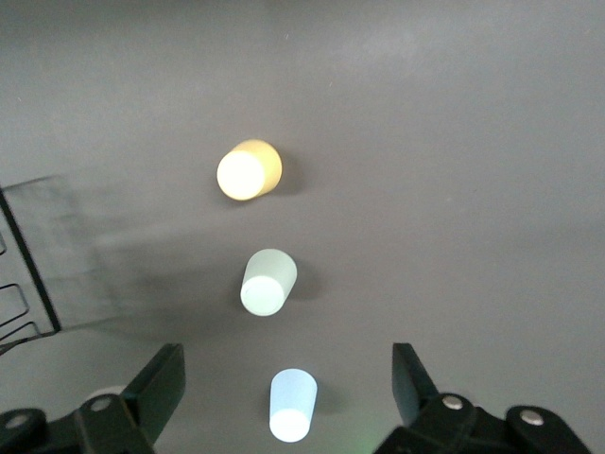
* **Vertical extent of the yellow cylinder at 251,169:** 9 centimeters
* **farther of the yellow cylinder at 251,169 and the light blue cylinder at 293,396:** the light blue cylinder
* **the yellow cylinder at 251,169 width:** 7 centimeters
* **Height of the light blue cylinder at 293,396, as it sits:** 9 centimeters
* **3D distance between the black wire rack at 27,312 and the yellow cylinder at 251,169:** 46 centimeters
